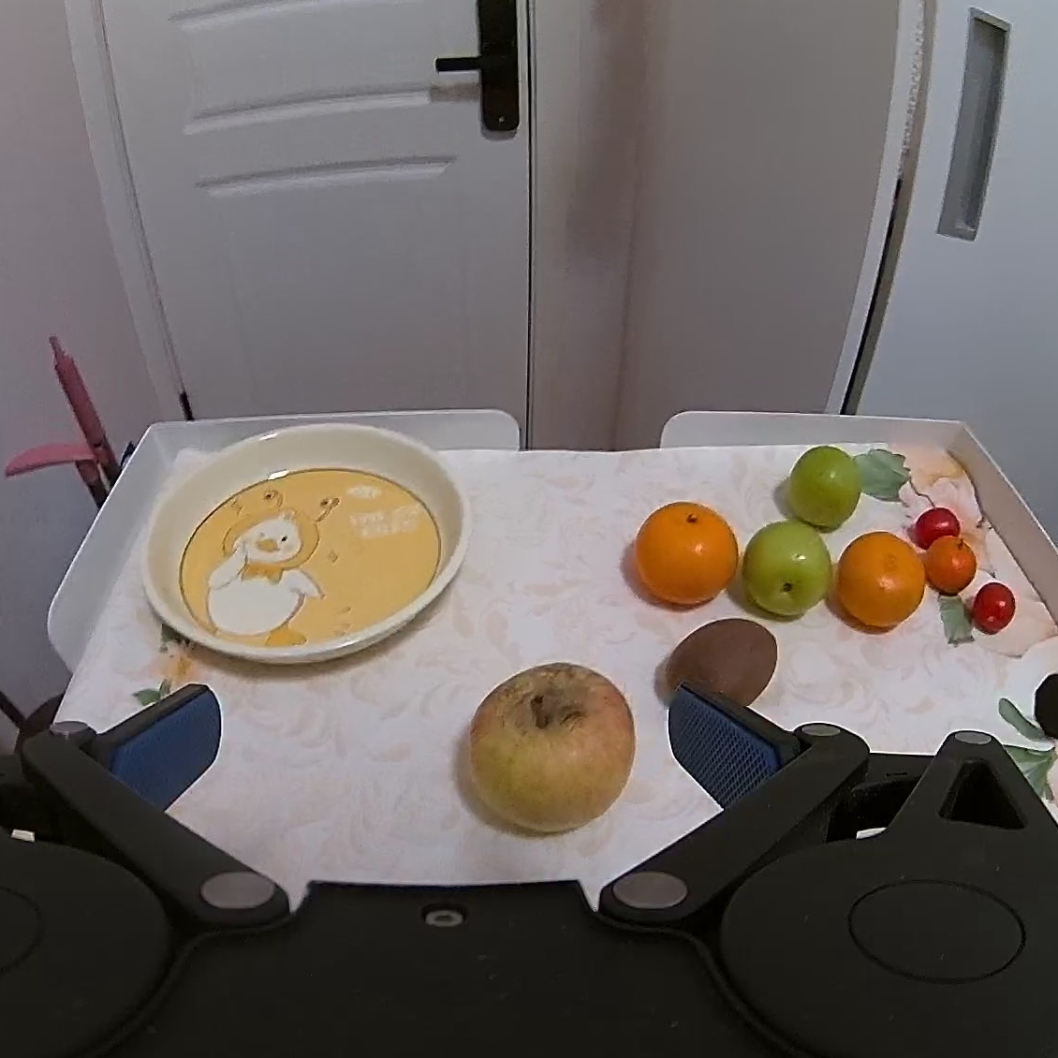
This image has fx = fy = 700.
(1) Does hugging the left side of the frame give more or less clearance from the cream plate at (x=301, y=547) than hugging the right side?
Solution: less
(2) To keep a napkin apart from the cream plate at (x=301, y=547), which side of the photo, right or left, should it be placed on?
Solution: right
